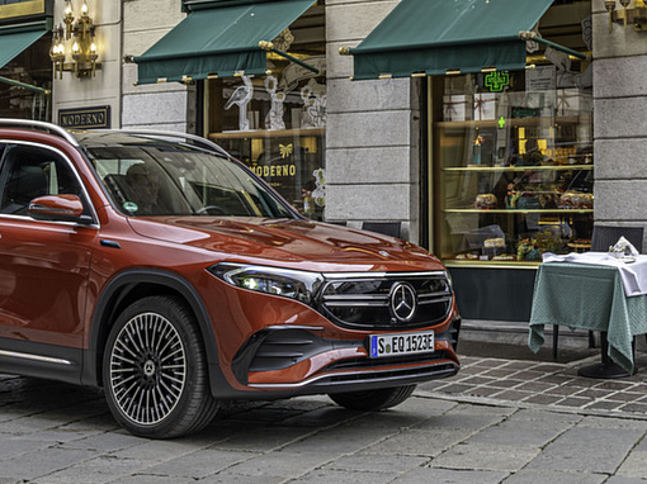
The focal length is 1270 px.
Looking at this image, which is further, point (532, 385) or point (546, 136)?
point (546, 136)

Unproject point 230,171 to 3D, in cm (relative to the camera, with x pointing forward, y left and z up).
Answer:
(854, 63, 47)

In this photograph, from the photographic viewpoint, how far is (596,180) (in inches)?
465

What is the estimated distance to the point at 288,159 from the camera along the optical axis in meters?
14.3

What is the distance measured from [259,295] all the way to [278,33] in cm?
692

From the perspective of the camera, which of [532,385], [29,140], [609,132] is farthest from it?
[609,132]

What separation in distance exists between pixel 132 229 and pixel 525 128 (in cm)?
617

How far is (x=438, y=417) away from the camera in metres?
8.08

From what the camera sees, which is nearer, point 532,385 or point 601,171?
point 532,385

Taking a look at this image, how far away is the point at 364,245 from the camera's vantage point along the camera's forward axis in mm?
7537

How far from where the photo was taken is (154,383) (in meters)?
7.13

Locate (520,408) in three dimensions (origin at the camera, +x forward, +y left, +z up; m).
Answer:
(8.59, -1.28, -1.08)

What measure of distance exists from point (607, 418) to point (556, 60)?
15.9 ft

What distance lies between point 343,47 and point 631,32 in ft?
10.4

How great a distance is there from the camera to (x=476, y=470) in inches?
256

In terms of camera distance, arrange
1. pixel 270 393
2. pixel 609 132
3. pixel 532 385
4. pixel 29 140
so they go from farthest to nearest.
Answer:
pixel 609 132 > pixel 532 385 > pixel 29 140 > pixel 270 393

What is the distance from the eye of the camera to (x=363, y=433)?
24.4 ft

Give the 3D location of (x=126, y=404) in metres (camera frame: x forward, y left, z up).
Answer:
(7.22, 1.12, -0.92)

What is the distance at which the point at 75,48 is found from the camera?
618 inches

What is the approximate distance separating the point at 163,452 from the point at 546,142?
6689 mm

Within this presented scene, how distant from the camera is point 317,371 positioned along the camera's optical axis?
683cm

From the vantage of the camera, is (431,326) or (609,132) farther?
(609,132)

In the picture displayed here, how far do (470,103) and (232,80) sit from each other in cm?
322
